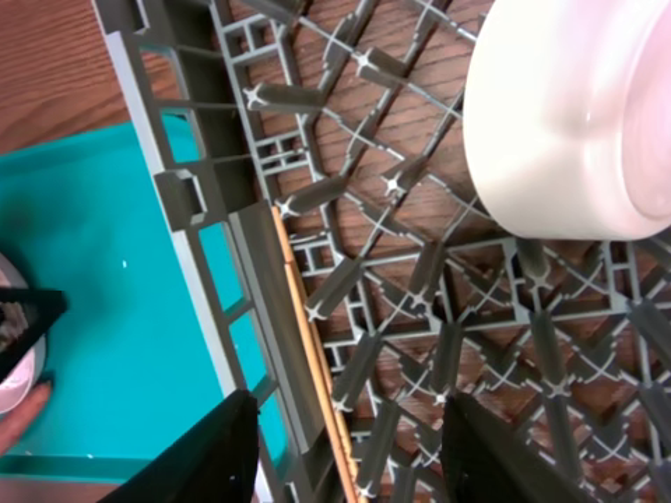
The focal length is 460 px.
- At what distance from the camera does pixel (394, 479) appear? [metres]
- Pixel (394, 479) sits about 0.328 m away.
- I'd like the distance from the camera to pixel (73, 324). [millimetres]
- Around 405 mm.
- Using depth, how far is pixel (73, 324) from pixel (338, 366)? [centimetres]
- ~25.1 cm
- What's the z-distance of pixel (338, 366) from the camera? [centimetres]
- I'd estimate 31.5 cm.
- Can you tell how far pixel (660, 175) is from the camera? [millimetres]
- 153 mm.
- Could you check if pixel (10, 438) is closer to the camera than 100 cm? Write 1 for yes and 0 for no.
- 1
